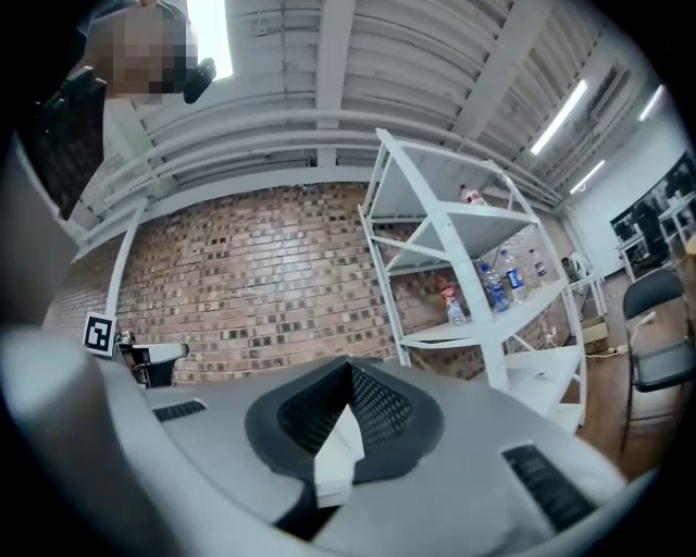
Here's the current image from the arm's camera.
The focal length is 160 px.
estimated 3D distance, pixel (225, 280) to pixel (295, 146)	119.5cm
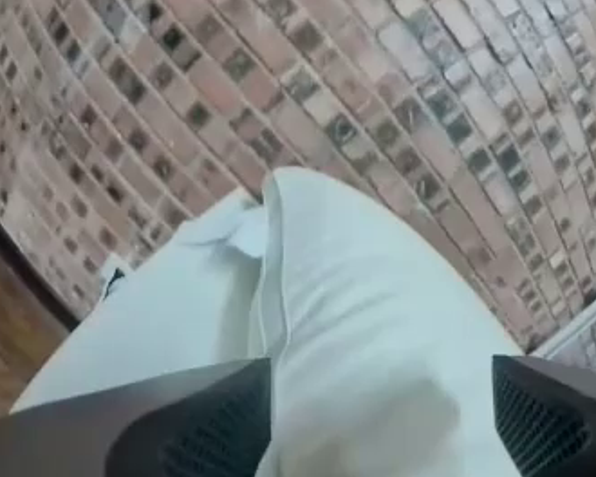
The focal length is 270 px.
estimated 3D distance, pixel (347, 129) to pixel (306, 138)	7.6cm
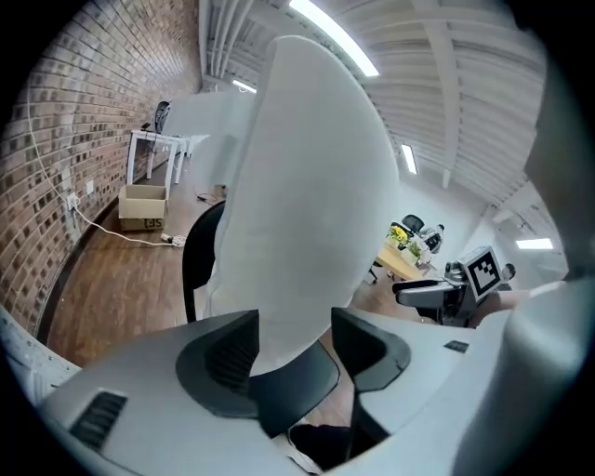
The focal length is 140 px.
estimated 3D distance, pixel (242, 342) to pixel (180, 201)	217.6cm
